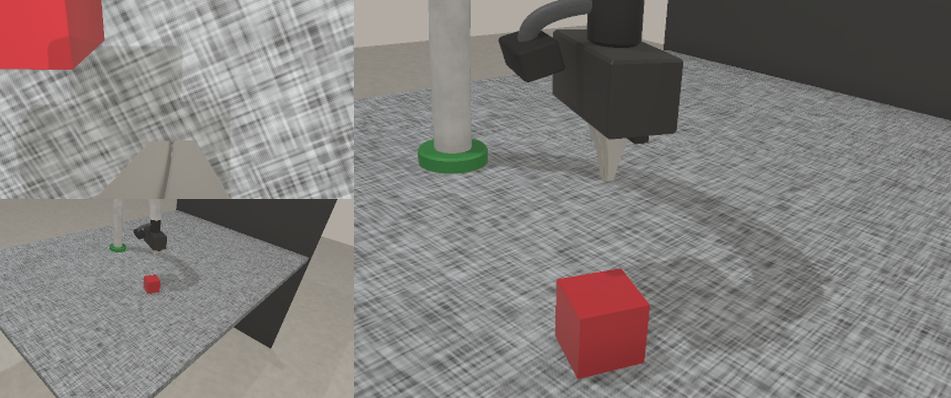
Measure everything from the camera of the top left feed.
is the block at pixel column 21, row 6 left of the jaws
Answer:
Yes
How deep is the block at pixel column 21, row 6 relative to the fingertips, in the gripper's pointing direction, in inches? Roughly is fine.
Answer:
That'd be 2 inches.
